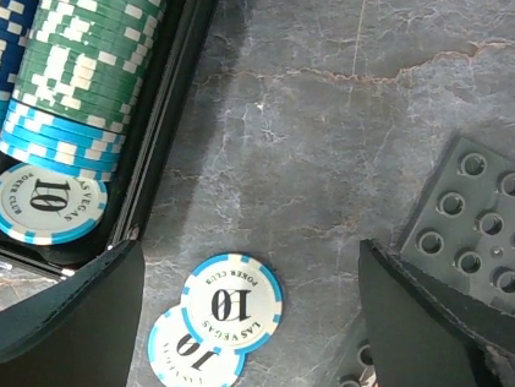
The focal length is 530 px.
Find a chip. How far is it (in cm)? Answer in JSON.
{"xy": [230, 303], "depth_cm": 20.8}
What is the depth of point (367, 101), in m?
0.202
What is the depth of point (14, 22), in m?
0.175
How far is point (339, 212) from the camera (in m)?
0.207
